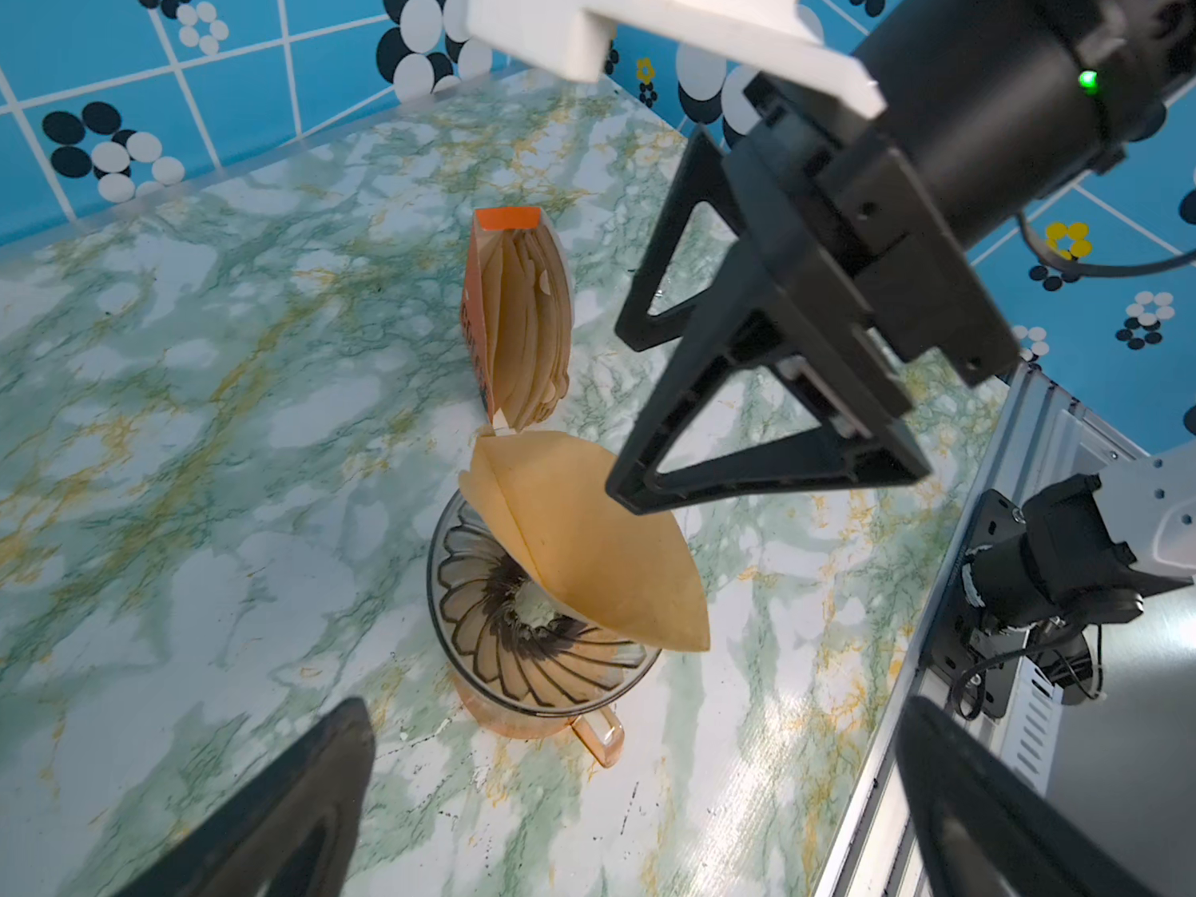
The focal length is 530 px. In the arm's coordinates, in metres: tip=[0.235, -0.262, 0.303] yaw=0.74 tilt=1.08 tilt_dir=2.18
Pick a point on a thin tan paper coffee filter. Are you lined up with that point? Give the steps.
Thin tan paper coffee filter: at (531, 493)
Spot straight below the gripper: (511, 782)
Offset right in the image: about -0.015 m (measured parallel to the ground, though from here the point appears right of the landing spot)
Offset up in the image: about 0.092 m
Image right, in the arm's axes = (cos(yaw), sin(yaw)) = (cos(0.74), sin(0.74)) = (0.738, 0.674)
Image up, in the arm's axes = (-sin(yaw), cos(yaw)) = (-0.674, 0.738)
Move = offset right * image right + offset up * image up = -0.015 * (0.738, 0.674) + 0.092 * (-0.674, 0.738) = (-0.073, 0.058) m
Goal = tip + move = (0.235, -0.262) + (-0.073, 0.058) = (0.162, -0.204) m
Distance to move = sqrt((-0.073)^2 + 0.058^2) = 0.093 m
Lined up (within 0.02 m)? 0.093 >= 0.02, so no
